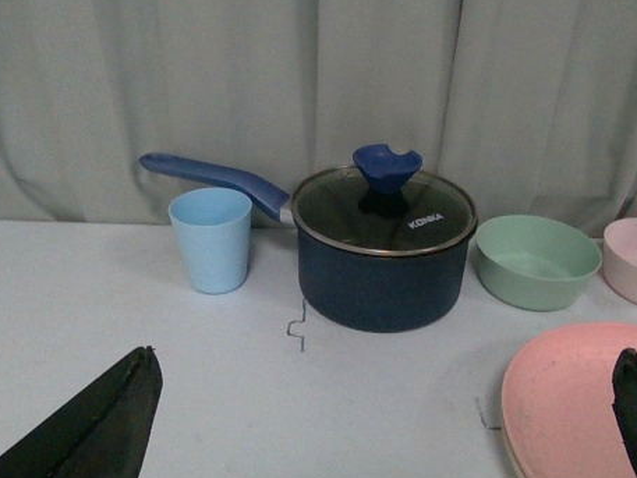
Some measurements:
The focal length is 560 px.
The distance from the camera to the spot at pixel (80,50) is 507mm.
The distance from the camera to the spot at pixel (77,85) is 527mm.
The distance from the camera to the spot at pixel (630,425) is 94mm.
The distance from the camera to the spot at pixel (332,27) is 491mm.
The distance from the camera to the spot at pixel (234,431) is 401mm.
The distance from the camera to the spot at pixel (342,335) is 497mm.
